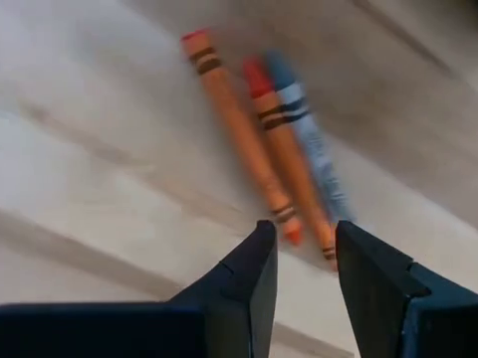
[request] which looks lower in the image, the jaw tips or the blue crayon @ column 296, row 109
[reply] the jaw tips
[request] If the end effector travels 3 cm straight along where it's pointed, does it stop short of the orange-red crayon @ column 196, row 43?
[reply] no
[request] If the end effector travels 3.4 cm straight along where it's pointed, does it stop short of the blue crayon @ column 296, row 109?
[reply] no
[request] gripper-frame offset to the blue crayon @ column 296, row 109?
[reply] 0.5 cm to the left; 3.9 cm up; 1.7 cm forward
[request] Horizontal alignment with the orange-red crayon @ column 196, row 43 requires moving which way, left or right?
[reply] left
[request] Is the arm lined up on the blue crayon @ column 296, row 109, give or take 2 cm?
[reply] no
